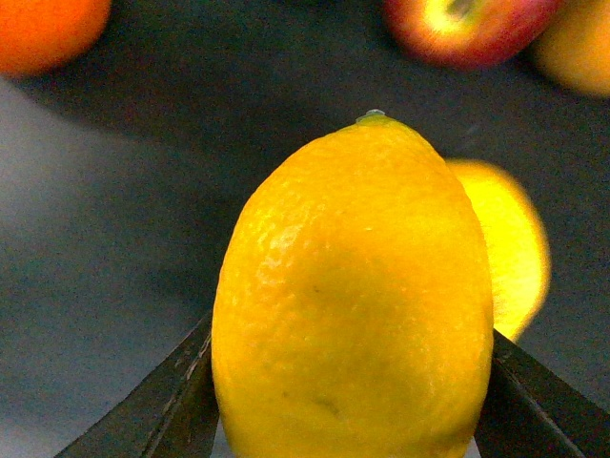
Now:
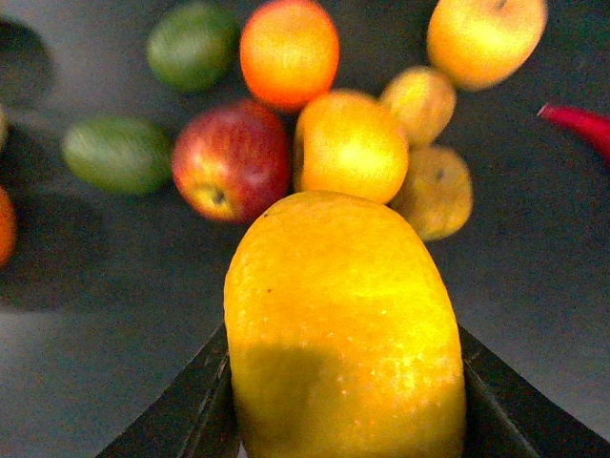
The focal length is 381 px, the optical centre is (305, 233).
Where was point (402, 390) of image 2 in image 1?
moved
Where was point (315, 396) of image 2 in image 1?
moved
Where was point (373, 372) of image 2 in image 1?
moved
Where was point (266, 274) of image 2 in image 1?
moved
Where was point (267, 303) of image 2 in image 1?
moved
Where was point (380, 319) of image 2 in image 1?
moved
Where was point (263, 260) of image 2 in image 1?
moved
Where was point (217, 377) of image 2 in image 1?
on the gripper
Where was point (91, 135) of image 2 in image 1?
out of view
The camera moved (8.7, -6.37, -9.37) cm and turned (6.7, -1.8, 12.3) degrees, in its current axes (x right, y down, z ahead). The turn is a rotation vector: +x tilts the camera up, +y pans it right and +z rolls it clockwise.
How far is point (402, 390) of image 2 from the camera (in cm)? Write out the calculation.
Match in image 1: it moved, so can't triangulate
Depth by eye ≈ 6.5 cm
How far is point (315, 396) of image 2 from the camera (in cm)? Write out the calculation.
Match in image 1: it moved, so can't triangulate
Depth by eye ≈ 6.6 cm
